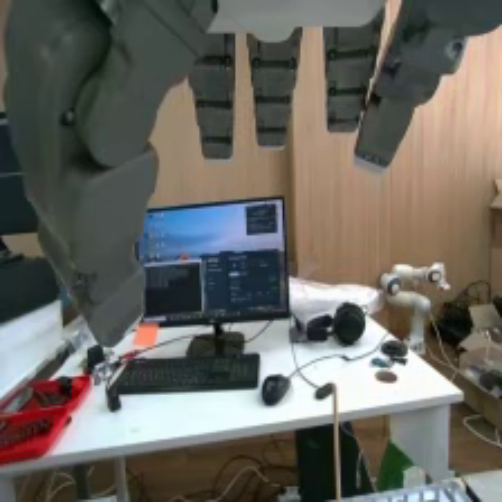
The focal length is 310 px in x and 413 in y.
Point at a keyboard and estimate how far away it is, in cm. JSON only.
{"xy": [229, 373], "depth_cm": 93.5}
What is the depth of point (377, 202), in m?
2.694
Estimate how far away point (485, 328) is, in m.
2.354
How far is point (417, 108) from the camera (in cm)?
274.2
